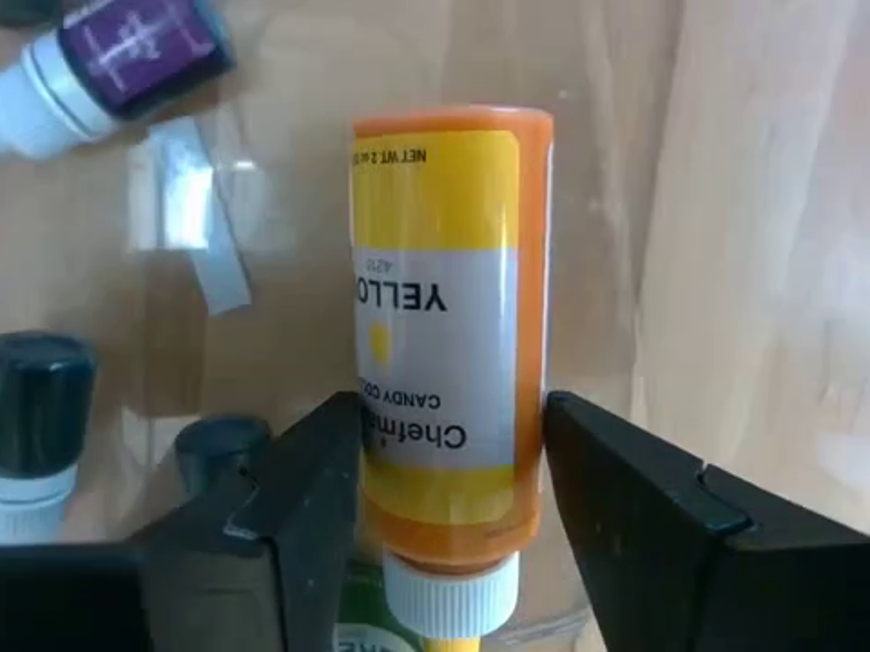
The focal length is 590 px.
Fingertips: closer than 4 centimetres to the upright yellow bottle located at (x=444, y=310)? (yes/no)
Yes.
